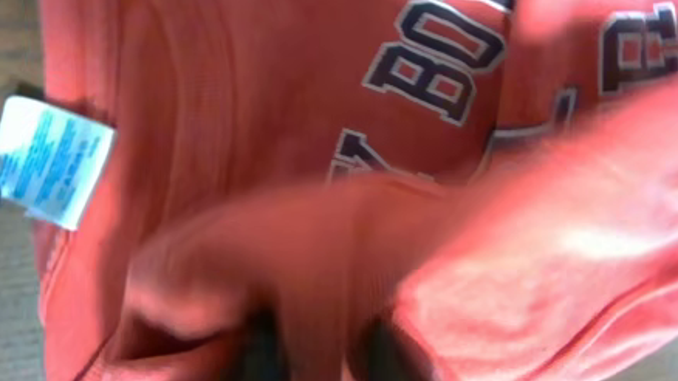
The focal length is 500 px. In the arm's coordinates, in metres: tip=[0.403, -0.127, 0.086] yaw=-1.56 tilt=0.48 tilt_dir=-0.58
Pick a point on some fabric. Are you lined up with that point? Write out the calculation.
Fabric: at (316, 27)
Where the gripper would land: (252, 232)
Offset right in the picture ≈ 0.024 m
Offset up in the picture ≈ 0.073 m
Picture right, in the arm's axes = (cos(yaw), sin(yaw)) = (cos(-1.56), sin(-1.56)) = (0.011, -1.000)
Picture up, in the arm's axes = (-sin(yaw), cos(yaw)) = (1.000, 0.011)
Move = offset right * picture right + offset up * picture up = 0.024 * (0.011, -1.000) + 0.073 * (1.000, 0.011) = (0.073, -0.023) m
New position = tip + move = (0.403, -0.127) + (0.073, -0.023) = (0.476, -0.150) m
Distance to move = sqrt(0.073^2 + (-0.023)^2) = 0.077 m
Lined up (within 0.02 m)? 0.077 >= 0.02, so no
